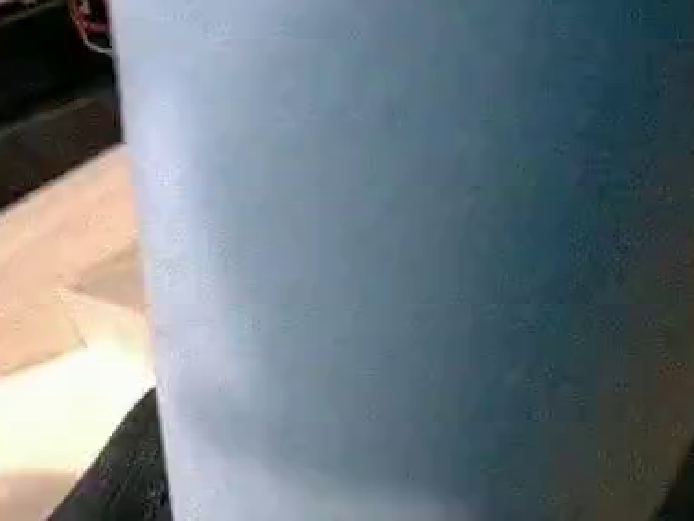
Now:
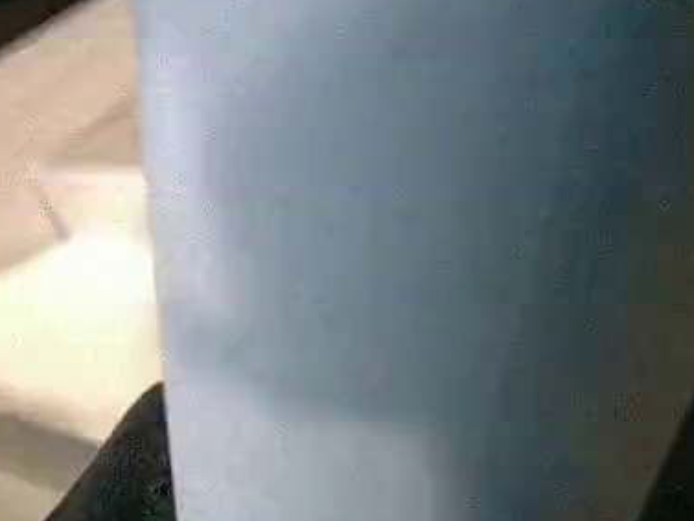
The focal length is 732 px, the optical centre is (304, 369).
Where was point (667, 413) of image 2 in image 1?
on the gripper
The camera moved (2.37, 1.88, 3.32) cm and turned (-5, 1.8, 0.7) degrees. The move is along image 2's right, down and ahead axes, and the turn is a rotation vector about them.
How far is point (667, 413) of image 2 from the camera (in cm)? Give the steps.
Same point in image 1: it moves with the camera, so can't triangulate
Estimated depth: about 5.5 cm
